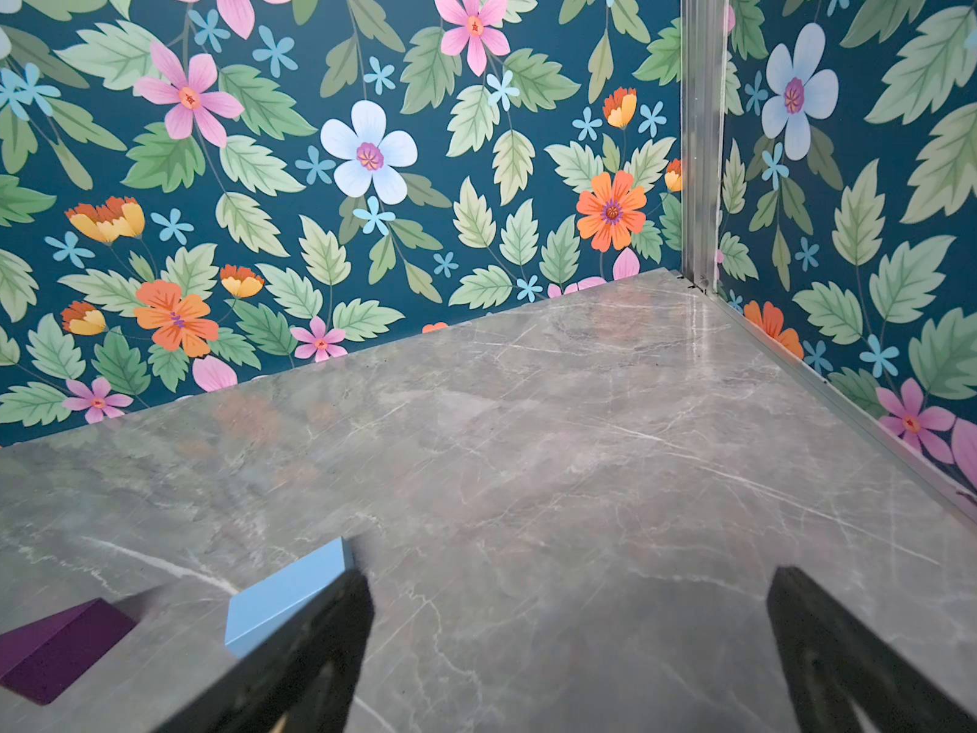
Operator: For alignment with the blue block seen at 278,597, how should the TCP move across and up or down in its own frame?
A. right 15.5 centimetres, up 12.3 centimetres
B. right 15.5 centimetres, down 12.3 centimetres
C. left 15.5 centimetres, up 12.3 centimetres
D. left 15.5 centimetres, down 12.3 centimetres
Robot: D
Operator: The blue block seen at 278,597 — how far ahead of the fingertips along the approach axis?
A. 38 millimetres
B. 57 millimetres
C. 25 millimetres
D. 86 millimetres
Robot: D
